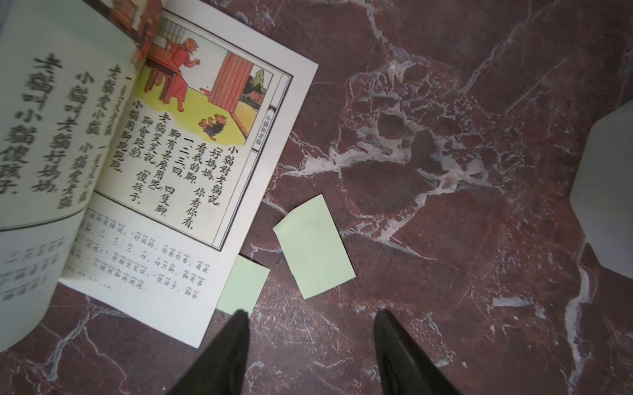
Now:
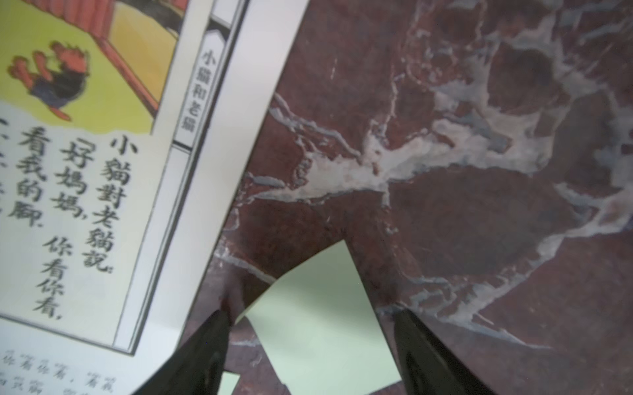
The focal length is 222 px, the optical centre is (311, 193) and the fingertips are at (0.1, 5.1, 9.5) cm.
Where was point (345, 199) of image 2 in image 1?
[322, 175]
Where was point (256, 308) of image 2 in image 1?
[280, 229]
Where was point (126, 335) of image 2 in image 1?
[219, 240]
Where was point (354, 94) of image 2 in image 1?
[323, 132]
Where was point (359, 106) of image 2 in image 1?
[326, 136]
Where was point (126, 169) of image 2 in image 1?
[232, 159]
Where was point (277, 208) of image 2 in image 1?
[292, 179]
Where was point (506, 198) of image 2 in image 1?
[394, 175]
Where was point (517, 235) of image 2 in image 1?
[403, 193]
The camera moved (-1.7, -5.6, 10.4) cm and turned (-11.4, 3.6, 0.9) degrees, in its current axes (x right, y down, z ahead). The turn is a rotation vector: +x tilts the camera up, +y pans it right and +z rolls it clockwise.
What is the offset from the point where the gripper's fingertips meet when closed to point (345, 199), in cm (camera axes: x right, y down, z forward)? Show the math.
Same point in image 1: (322, 175)
Lens distortion: small
Corrected for the turn = (322, 175) rotated by (11.4, -3.6, -0.9) degrees = (307, 129)
Disparity in y = 129 - 199 = -70 px
Pixels from centre = 129 - 193 = -64 px
Depth = (focal length * move down - pixels from centre * move ahead) / disparity = (222 * (-5.6) - (-64) * 10.4) / (-70) = (-1243.2 - (-665.6)) / (-70) = -577.6 / (-70) = 8.3 cm
Right of the camera = (x - centre x) * depth / focal length = (345 - 311) * 8.3 / 222 = 1.3 cm
Down from the camera = (y - centre y) * depth / focal length = (199 - 193) * 8.3 / 222 = 0.2 cm
From the fingertips = (right, down, depth) - fingertips = (1.3, 0.2, 8.3) - (0.1, 5.1, 9.5) = (1.2, -4.9, -1.2) cm
Is that point where the fingertips would close? no
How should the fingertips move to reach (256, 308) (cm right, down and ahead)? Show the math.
Same point in image 1: (280, 229)
Lens distortion: small
Corrected for the turn = (280, 229) rotated by (11.4, -3.6, -0.9) degrees = (266, 185)
Disparity in y = 185 - 308 = -123 px
Pixels from centre = 185 - 193 = -8 px
Depth = (focal length * move down - pixels from centre * move ahead) / disparity = (222 * (-5.6) - (-8) * 10.4) / (-123) = (-1243.2 - (-83.2)) / (-123) = -1160 / (-123) = 9.4 cm
Right of the camera ≈ -2.3 cm
Down from the camera ≈ 4.5 cm
From the fingertips = (right, down, depth) - fingertips = (-2.3, 4.5, 9.4) - (0.1, 5.1, 9.5) = (-2.4, -0.6, -0.1) cm
Is that point where the fingertips would close? maybe
